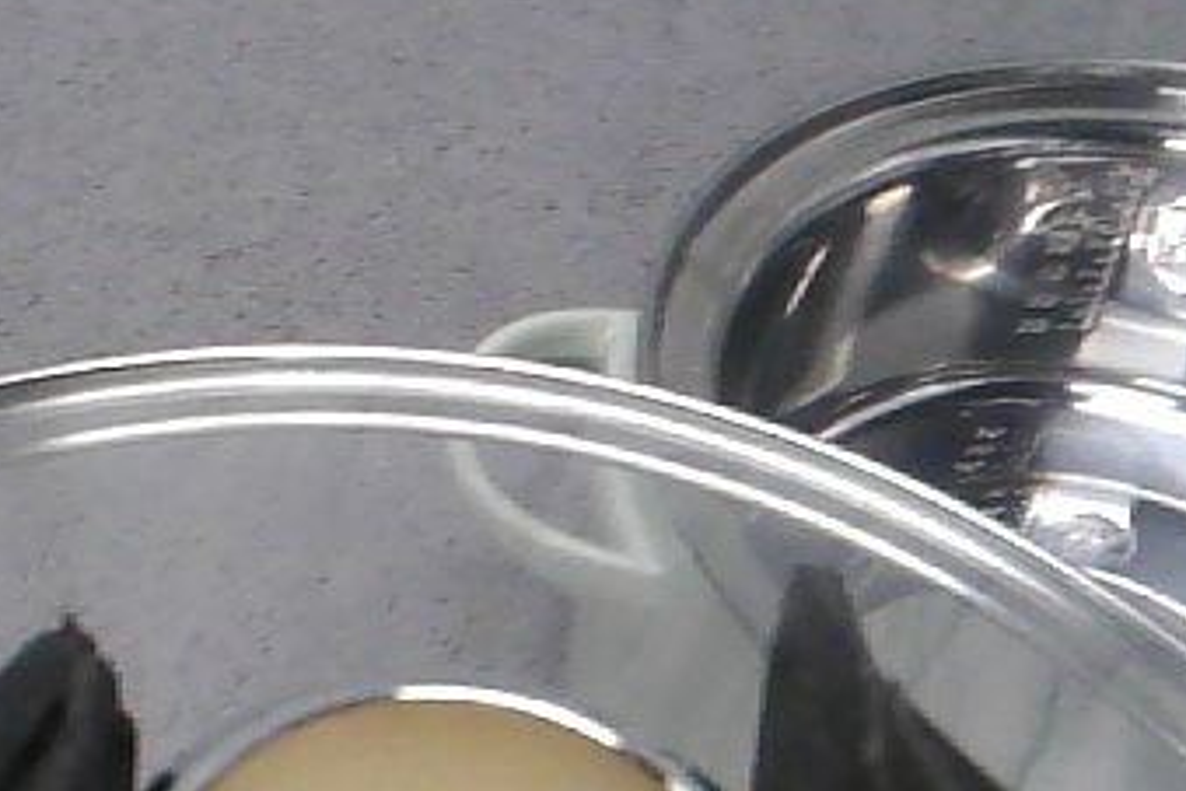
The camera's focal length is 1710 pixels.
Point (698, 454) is 215 millimeters above the table.
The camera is 359 millimeters above the table.
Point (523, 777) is 268 millimeters above the table.
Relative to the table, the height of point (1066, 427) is 51 millimeters.
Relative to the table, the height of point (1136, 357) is 68 millimeters.
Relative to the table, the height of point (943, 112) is 131 millimeters.
